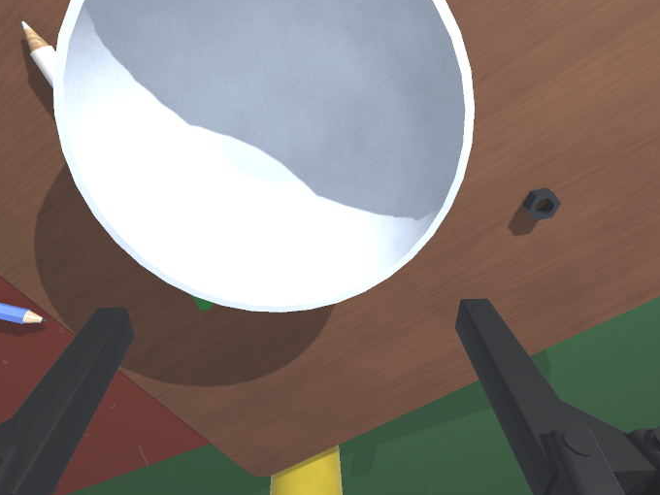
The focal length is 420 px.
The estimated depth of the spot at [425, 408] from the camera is 1243 millimetres.
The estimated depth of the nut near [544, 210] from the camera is 201 millimetres.
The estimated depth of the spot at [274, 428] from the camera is 270 millimetres.
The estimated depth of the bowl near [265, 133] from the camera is 176 millimetres.
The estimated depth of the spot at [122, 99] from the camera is 150 millimetres.
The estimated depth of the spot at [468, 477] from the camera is 1413 millimetres.
